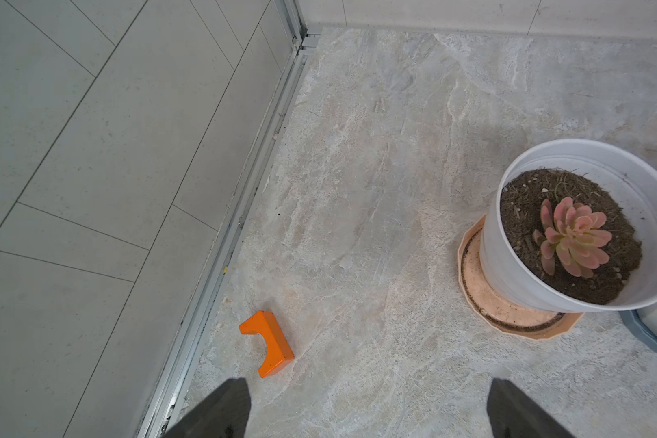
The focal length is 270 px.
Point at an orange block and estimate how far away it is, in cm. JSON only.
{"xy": [261, 324], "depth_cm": 29.3}
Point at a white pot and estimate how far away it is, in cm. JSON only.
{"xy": [640, 190], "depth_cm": 21.9}
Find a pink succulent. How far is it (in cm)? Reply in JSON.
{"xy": [573, 239], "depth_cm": 21.9}
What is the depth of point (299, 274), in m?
0.340
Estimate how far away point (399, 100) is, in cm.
41.3
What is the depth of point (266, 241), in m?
0.360
